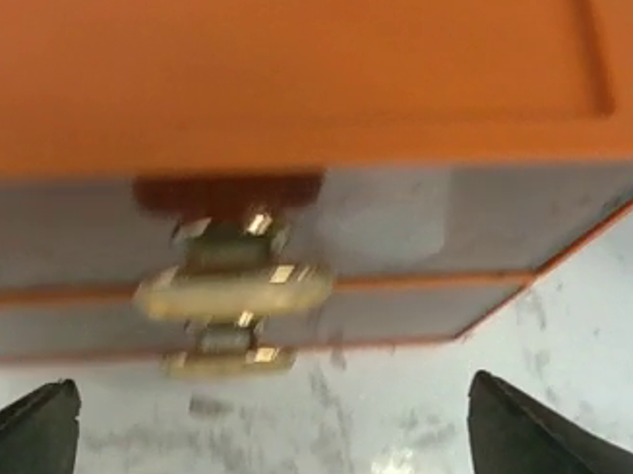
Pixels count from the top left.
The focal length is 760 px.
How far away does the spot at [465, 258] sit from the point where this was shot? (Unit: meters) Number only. 0.182
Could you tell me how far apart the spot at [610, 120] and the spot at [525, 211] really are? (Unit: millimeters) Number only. 25
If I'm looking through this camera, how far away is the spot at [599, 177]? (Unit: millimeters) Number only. 140
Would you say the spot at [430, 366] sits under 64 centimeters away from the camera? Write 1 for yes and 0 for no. 1
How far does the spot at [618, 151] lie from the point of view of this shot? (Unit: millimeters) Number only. 134
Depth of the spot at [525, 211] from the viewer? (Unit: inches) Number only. 6.1
